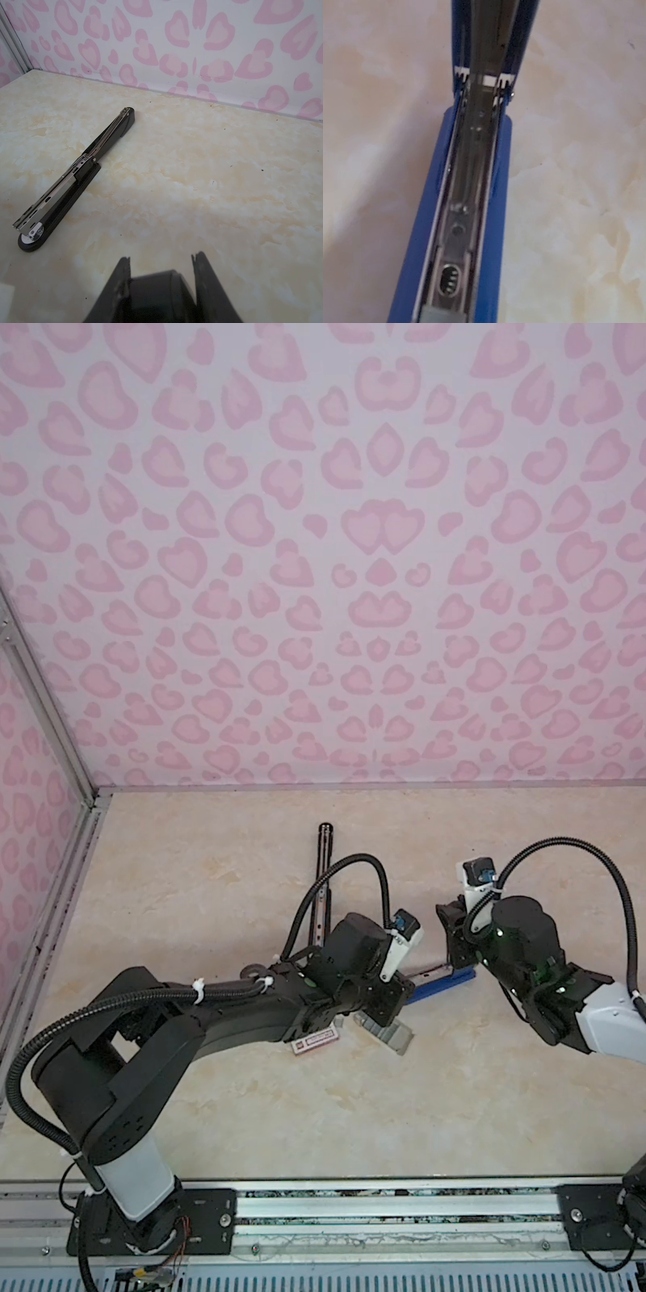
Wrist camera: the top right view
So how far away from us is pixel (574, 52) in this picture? Estimated at 9.2 inches.
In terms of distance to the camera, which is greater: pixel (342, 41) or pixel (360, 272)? Pixel (342, 41) is farther.
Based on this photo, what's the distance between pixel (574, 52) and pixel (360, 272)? I get 6.5 inches.
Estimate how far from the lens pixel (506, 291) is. It's roughly 6.5 inches from the lens.
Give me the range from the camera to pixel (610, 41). That's 9.7 inches.
